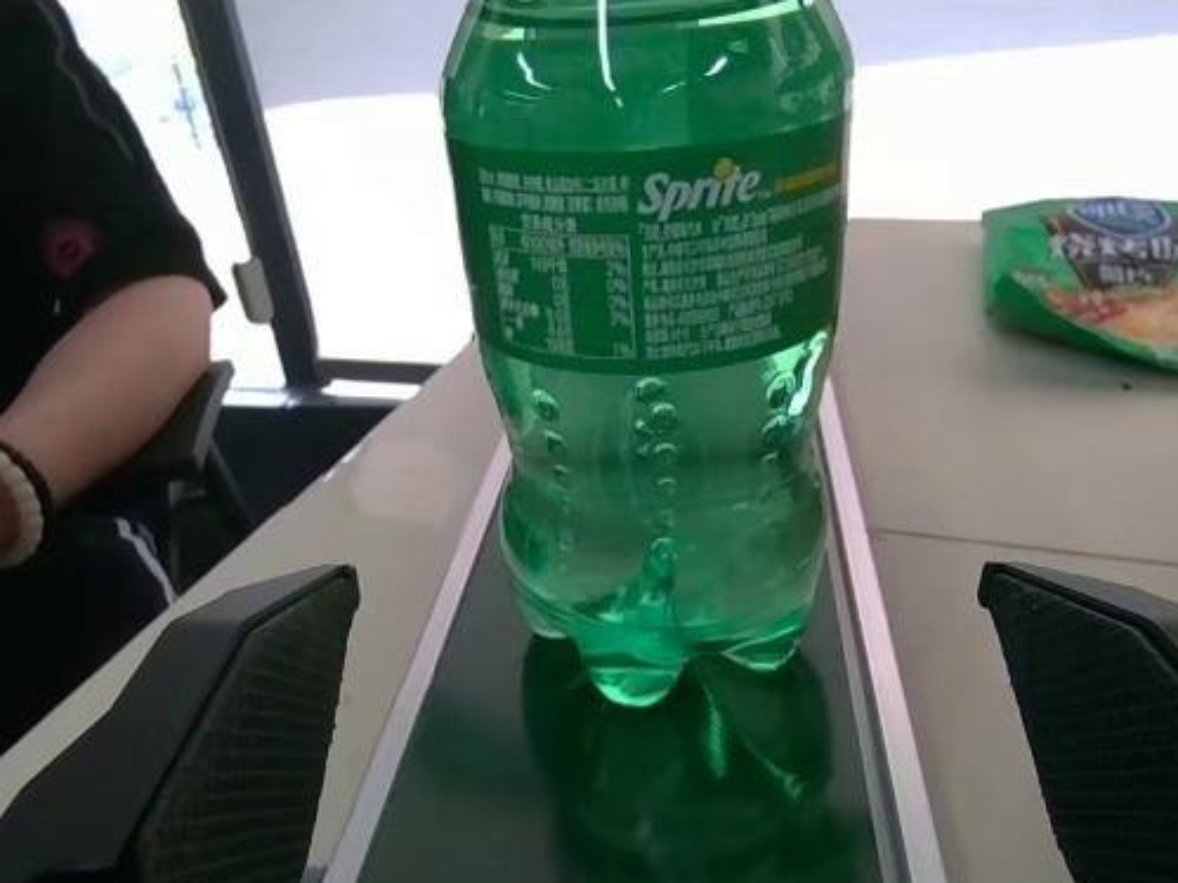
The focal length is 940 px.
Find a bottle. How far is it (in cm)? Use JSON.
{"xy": [657, 206], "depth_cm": 13.1}
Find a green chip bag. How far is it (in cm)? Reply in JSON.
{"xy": [1169, 286], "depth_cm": 44.3}
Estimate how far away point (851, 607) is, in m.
0.201
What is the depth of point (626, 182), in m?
0.129
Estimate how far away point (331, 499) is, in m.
0.402
